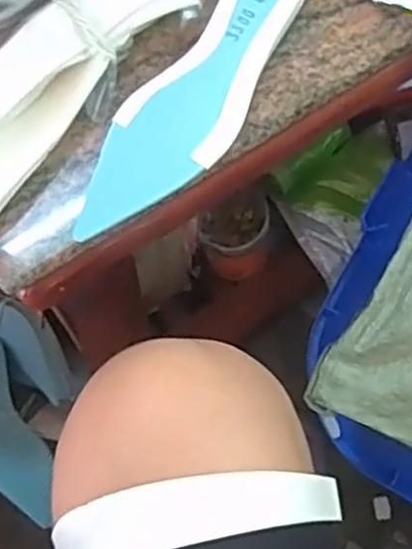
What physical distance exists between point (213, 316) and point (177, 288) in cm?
5.5

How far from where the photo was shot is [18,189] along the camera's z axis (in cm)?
48.1

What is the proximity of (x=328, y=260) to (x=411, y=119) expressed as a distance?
0.190 meters

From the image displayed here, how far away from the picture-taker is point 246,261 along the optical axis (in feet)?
2.733

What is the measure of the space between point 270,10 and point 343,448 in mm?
374

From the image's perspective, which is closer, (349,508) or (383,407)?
(383,407)

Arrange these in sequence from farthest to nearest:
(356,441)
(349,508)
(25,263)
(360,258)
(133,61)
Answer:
(349,508) > (360,258) > (356,441) > (133,61) > (25,263)

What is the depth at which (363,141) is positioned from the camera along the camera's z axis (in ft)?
2.870

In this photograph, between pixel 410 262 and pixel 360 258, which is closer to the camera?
pixel 410 262

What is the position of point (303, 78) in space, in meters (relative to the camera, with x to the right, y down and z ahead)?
(0.069, -0.135, 0.499)

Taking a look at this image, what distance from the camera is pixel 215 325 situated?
2.767 ft

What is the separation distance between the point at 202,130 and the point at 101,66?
82mm

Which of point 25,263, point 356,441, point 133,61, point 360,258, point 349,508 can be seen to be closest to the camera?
point 25,263

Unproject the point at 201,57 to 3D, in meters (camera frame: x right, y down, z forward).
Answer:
(-0.003, -0.149, 0.499)

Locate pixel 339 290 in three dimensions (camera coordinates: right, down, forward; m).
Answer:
(0.131, 0.016, 0.690)

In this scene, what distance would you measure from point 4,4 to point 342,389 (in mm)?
362

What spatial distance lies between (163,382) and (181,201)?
13.4 centimetres

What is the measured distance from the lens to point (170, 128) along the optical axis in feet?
1.579

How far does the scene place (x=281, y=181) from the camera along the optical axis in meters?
0.861

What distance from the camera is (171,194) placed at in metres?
0.469

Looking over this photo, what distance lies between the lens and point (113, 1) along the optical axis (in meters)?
0.487

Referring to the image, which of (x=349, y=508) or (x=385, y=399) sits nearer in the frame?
(x=385, y=399)

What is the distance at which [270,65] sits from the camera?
0.505 m
